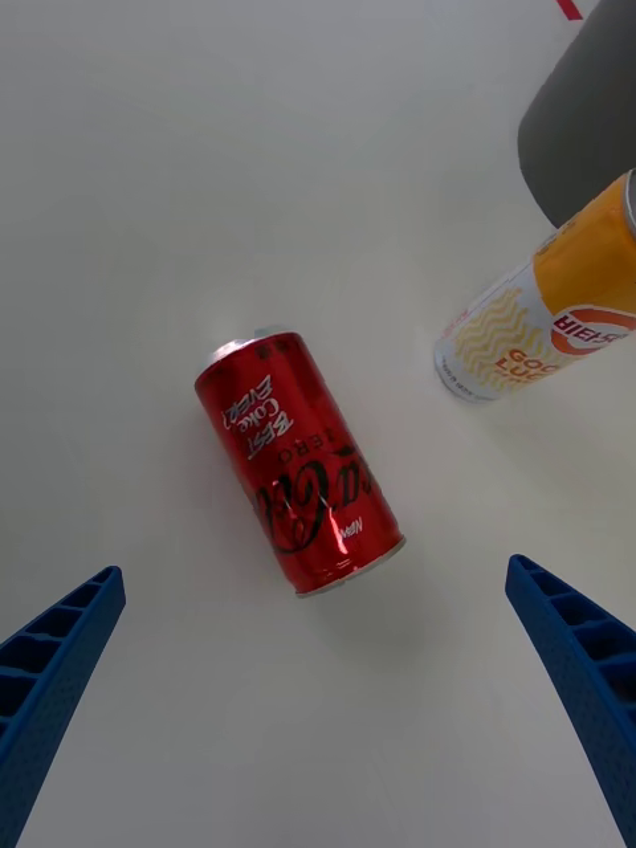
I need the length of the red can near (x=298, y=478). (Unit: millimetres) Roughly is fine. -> 102
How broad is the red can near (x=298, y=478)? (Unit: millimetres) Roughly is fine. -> 49
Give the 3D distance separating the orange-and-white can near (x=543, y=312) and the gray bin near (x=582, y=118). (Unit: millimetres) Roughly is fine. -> 182
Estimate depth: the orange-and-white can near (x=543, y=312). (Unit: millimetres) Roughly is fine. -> 211
